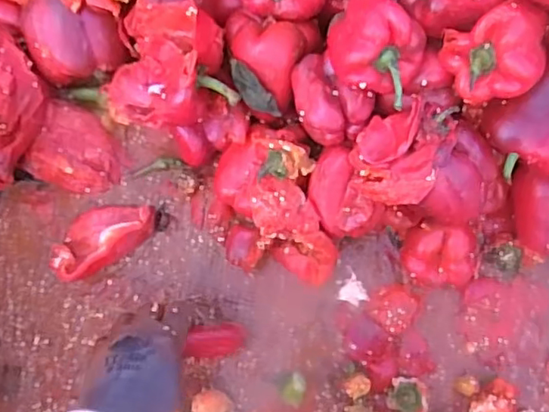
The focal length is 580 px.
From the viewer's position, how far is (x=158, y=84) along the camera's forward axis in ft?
1.765

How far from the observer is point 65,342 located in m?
0.608

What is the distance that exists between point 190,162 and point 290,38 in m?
0.156

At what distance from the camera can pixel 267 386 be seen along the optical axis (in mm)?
584

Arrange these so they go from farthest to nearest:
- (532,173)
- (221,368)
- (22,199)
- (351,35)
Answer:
(22,199), (221,368), (532,173), (351,35)

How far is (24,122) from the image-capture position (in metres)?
0.603

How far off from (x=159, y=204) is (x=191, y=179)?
0.047 metres

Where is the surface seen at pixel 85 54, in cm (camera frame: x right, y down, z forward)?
(-17.3, -14.0, 58.9)

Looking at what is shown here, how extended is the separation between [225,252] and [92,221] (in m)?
0.136

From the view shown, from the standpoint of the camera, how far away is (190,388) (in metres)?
0.580

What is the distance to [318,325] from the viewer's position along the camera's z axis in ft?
1.965

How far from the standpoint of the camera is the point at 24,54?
0.592m

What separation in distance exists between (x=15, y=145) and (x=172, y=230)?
0.165 meters

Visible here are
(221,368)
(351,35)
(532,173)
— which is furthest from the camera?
(221,368)

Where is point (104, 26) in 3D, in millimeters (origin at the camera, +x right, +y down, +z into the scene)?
(-156, -168, 593)

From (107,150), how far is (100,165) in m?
0.017

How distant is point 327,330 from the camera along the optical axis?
0.596 meters

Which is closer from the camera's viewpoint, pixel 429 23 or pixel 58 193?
pixel 429 23

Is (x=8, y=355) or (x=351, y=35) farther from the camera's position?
(x=8, y=355)

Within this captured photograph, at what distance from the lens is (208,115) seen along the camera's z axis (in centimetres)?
58.1

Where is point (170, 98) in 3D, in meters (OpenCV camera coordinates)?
(-0.088, -0.092, 0.533)

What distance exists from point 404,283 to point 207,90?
0.907 ft

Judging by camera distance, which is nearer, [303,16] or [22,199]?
[303,16]
